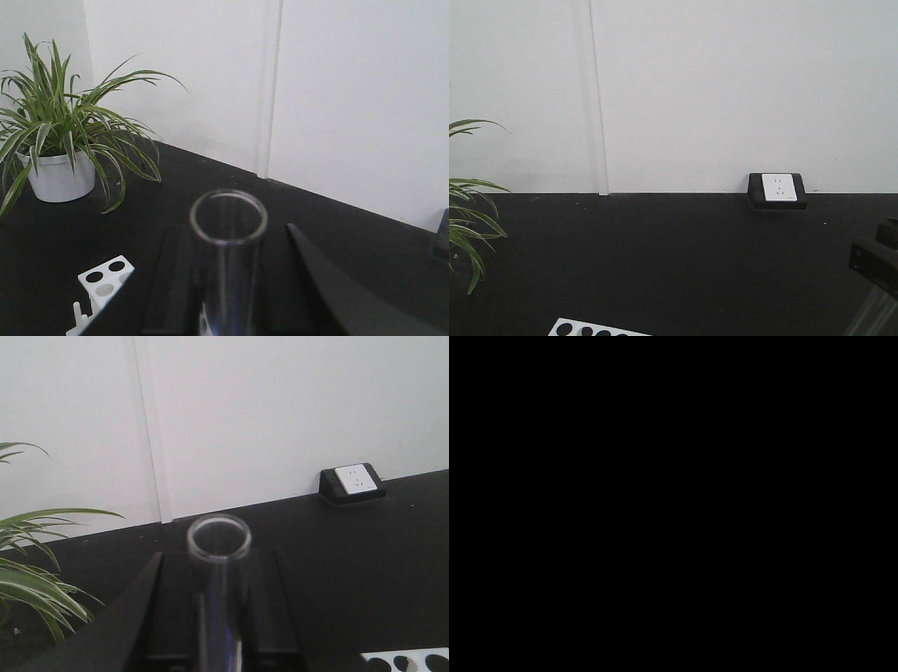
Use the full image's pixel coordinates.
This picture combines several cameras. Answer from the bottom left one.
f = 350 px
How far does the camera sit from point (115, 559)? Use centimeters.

72.5

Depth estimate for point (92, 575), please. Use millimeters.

685

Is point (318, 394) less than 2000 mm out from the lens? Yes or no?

yes

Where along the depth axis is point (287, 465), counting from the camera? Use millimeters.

899

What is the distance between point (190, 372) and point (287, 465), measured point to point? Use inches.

13.5

